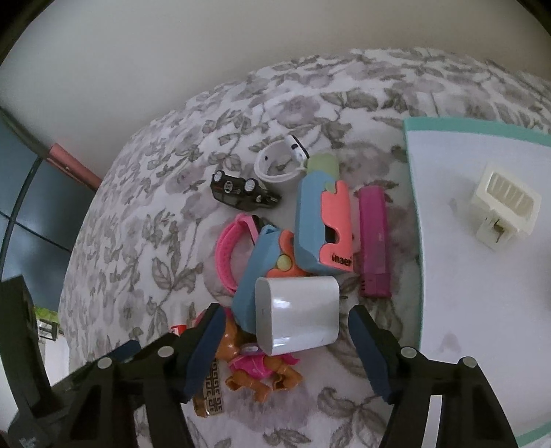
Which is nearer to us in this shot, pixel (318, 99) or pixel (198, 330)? Pixel (198, 330) is the nearer one.
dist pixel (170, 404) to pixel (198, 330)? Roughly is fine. approx 4 cm
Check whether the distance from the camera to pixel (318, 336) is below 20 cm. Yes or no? yes
